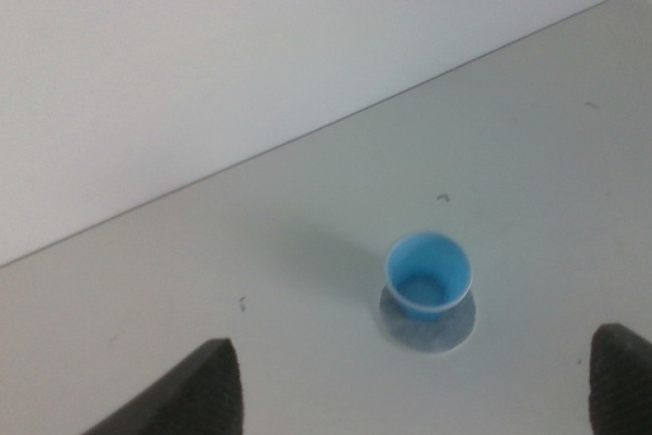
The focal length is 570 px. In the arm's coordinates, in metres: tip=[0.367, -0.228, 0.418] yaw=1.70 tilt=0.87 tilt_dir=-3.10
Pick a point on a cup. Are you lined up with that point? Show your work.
Cup: at (429, 273)
Where the gripper would land if lowered straight down: below the picture
Error right in the picture ~ 0.058 m
Error up in the picture ~ 0.194 m
Picture right, in the arm's axes = (cos(yaw), sin(yaw)) = (cos(1.70), sin(1.70)) = (-0.129, 0.992)
Picture up, in the arm's axes = (-sin(yaw), cos(yaw)) = (-0.992, -0.129)
Move = error right * picture right + error up * picture up = 0.058 * (-0.129, 0.992) + 0.194 * (-0.992, -0.129) = (-0.200, 0.033) m
Target = tip + move = (0.367, -0.228) + (-0.200, 0.033) = (0.167, -0.195) m
Distance to move = sqrt((-0.200)**2 + 0.033**2) = 0.203 m
Lined up (within 0.02 m)? 0.203 >= 0.02, so no
